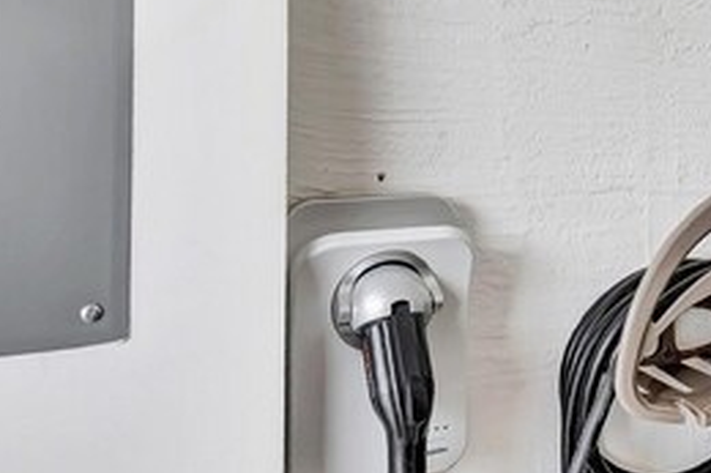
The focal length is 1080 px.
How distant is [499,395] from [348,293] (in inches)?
5.9

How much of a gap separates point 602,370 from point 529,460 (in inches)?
3.5

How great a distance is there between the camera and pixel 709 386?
0.69 meters

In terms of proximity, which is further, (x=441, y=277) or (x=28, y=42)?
(x=441, y=277)

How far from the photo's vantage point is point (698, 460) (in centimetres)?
79

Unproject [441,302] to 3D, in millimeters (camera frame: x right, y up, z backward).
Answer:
(53, -41, -661)

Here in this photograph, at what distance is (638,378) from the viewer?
67 cm

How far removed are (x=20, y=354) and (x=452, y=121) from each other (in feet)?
1.05

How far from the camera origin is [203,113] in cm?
56

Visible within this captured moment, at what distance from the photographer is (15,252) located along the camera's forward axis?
511mm

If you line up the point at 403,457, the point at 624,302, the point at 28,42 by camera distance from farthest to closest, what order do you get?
1. the point at 624,302
2. the point at 403,457
3. the point at 28,42

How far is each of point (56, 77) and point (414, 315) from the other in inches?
9.1

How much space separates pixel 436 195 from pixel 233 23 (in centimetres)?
19

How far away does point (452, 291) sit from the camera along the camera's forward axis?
68cm

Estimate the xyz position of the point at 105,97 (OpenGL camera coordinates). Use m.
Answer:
(-0.12, 0.06, -0.53)

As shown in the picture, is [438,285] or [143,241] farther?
[438,285]

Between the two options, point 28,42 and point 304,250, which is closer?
point 28,42

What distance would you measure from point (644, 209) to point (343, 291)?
262 millimetres

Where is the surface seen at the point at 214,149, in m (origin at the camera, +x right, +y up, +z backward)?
(-0.07, 0.04, -0.56)

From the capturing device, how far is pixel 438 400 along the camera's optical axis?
68cm

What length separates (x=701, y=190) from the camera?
802mm

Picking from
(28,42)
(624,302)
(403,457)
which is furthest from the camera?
(624,302)

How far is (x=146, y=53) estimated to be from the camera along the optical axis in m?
0.55
